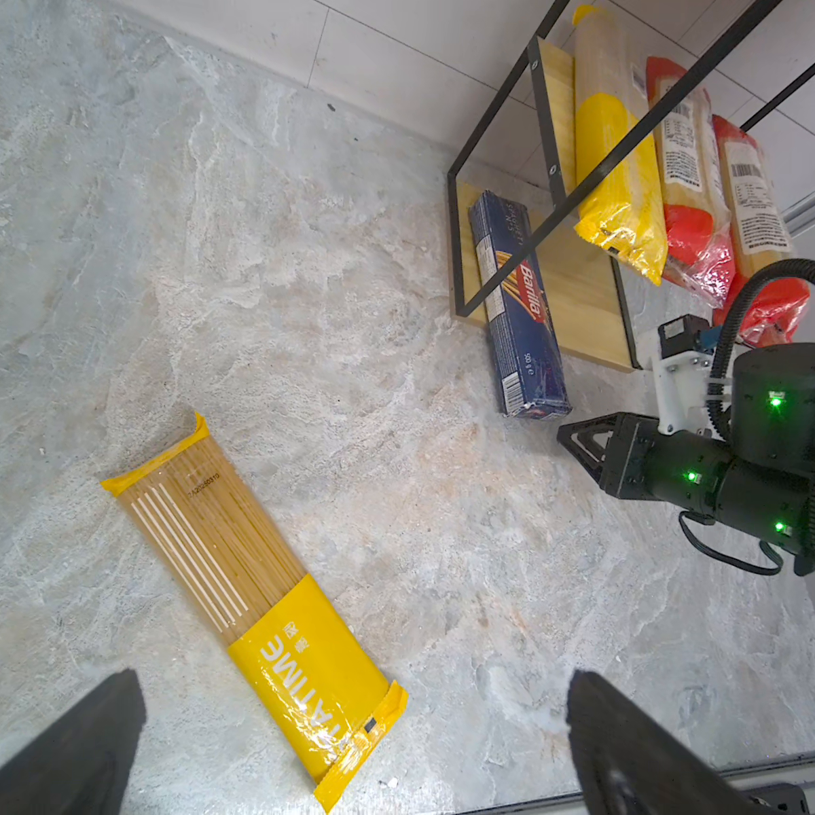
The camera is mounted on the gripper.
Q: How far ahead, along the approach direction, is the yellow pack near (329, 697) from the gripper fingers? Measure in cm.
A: 15.2 centimeters
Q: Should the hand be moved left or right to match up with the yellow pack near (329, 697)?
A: left
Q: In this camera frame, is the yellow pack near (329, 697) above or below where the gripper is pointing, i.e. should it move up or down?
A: down
